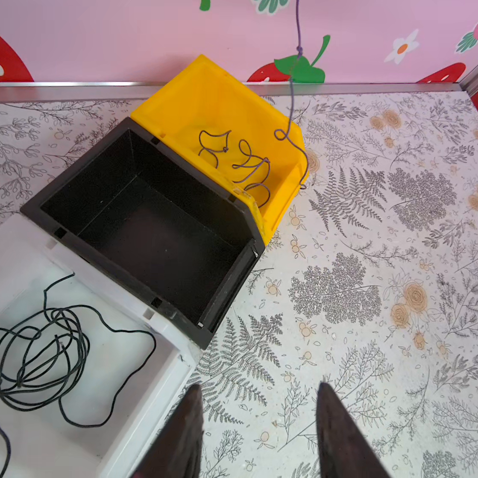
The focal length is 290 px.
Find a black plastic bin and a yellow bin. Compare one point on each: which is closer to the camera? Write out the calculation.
Black plastic bin: pixel (133, 208), depth ≈ 32.3 cm
Yellow bin: pixel (203, 101), depth ≈ 36.0 cm
Comparison: 32.3 < 36.0
Closer: black plastic bin
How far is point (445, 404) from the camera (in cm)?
36.3
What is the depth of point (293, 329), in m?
0.336
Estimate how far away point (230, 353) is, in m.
0.306
